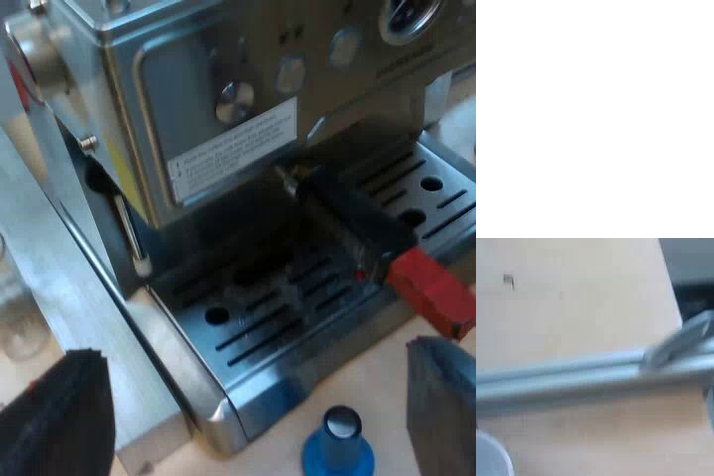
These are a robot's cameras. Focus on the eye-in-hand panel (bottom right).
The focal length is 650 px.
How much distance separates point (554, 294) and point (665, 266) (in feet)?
0.383

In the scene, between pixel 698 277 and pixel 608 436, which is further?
pixel 698 277

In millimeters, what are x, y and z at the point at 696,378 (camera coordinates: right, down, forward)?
(85, 18, 565)

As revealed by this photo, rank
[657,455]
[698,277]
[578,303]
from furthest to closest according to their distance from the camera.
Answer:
[698,277], [578,303], [657,455]

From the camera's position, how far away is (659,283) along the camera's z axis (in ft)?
2.176

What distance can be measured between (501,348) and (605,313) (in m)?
0.107

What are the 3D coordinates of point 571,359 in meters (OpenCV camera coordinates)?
(-0.020, 0.002, 0.559)

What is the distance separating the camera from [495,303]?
2.131 ft

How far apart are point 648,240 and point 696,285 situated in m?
0.958

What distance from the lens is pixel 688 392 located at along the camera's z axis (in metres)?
0.572

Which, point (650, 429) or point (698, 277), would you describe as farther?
point (698, 277)

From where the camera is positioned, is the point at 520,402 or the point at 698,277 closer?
the point at 520,402

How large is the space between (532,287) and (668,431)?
216mm

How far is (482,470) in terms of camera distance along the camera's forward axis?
0.453 m

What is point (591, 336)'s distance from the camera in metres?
0.618

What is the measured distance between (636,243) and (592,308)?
103 mm

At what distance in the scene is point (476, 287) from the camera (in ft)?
2.183

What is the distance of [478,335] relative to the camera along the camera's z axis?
0.621 m

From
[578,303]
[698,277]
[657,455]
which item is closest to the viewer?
[657,455]

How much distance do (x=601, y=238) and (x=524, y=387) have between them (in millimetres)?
239

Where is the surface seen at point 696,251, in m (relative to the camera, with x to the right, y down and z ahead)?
(0.233, -0.246, 1.574)

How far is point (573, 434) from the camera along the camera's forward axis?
1.787ft

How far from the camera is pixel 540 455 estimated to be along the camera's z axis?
0.533m
